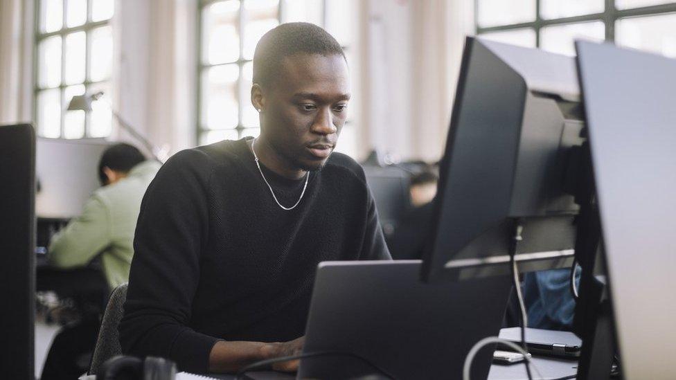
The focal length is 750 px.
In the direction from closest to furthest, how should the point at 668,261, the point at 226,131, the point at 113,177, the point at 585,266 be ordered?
1. the point at 668,261
2. the point at 585,266
3. the point at 113,177
4. the point at 226,131

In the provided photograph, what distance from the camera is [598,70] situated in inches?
27.3

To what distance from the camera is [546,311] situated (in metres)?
1.76

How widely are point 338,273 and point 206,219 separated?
47 cm

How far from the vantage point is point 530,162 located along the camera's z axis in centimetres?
84

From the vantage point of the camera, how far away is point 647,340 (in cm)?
69

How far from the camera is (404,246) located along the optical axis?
11.5 feet

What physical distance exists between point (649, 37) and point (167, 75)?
429 centimetres

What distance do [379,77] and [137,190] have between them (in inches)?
115

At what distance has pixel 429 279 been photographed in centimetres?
78

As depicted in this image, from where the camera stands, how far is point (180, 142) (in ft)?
23.2

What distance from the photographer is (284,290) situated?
1.33 m

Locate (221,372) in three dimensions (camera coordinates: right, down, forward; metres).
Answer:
(-0.16, 0.26, 1.06)

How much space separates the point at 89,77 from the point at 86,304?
3.59 meters

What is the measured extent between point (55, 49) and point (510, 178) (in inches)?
339

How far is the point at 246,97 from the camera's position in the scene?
6945 mm

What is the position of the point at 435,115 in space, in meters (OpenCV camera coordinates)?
(0.69, -0.53, 5.35)

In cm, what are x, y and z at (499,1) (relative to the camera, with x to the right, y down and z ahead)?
(117, -136, 543)

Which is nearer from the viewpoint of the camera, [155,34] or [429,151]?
[429,151]

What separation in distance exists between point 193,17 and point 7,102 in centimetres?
290

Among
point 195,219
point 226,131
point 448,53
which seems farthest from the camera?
point 226,131
